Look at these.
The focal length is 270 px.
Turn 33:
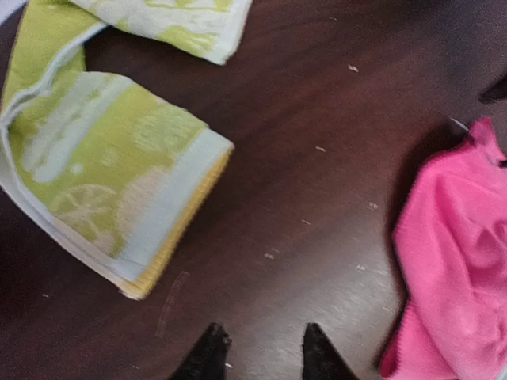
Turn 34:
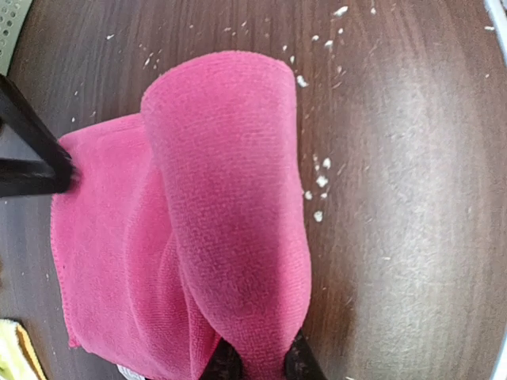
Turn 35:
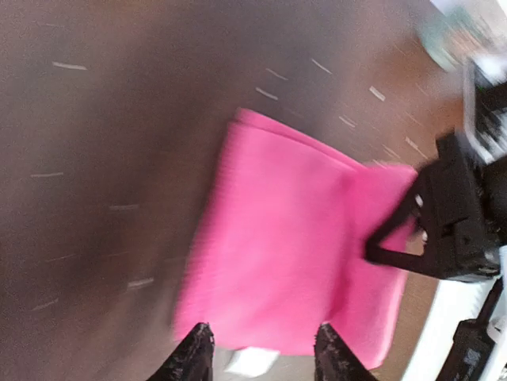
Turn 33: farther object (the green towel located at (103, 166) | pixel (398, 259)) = pixel (398, 259)
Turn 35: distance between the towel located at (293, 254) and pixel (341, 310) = 5cm
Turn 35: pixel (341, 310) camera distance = 17cm
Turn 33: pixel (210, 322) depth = 17cm
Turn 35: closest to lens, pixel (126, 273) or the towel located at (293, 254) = pixel (126, 273)
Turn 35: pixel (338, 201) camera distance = 19cm
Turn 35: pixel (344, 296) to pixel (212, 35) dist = 21cm
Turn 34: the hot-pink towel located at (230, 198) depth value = 7cm
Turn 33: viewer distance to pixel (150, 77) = 17cm
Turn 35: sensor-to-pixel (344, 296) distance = 17cm
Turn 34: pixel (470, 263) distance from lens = 9cm
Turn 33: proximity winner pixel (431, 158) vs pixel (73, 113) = pixel (73, 113)
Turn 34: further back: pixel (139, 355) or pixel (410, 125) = pixel (139, 355)
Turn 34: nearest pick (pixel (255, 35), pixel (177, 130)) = pixel (177, 130)
